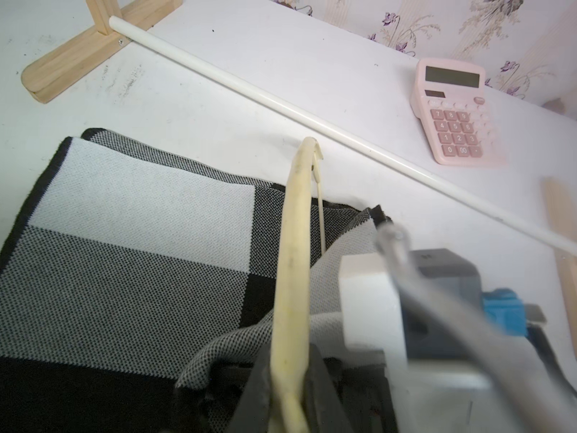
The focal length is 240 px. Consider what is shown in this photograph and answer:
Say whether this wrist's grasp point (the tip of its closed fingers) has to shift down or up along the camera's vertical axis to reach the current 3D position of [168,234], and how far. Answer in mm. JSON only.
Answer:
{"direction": "up", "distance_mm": 36}

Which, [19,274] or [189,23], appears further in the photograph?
[189,23]

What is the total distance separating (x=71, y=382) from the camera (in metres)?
0.147

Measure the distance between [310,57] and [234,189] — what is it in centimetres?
24.3

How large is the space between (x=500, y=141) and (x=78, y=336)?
1.630 feet

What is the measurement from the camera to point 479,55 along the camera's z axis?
427 millimetres

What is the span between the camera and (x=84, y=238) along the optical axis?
0.585ft

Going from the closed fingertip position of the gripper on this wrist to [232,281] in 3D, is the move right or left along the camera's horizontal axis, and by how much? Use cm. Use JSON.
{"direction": "left", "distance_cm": 4.4}

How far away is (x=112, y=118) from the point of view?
23.6 centimetres

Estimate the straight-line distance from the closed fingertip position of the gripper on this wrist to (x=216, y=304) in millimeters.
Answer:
102

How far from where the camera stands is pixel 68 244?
17.4 centimetres

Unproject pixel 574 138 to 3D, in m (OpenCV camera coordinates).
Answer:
(0.499, -0.128, 0.420)

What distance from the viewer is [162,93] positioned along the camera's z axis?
26.3cm

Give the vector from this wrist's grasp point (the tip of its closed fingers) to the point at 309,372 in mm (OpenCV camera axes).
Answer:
(6, -4, -19)

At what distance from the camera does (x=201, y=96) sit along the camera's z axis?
10.74 inches

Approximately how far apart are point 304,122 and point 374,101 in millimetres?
127

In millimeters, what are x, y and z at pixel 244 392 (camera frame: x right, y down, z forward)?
(-12, 47, 70)

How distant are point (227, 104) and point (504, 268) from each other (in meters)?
0.353

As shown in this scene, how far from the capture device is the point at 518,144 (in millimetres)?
374

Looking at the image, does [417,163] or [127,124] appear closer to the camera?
[127,124]

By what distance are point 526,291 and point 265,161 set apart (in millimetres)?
306

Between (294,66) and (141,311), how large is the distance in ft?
1.055

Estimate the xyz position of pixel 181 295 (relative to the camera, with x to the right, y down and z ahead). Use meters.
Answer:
(-0.078, 0.054, 0.178)

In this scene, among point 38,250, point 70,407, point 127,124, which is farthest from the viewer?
point 127,124

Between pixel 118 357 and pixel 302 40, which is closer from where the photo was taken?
pixel 118 357

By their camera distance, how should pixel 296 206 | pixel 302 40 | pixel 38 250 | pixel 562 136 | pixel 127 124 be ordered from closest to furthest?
1. pixel 296 206
2. pixel 38 250
3. pixel 127 124
4. pixel 302 40
5. pixel 562 136

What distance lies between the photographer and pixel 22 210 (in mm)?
175
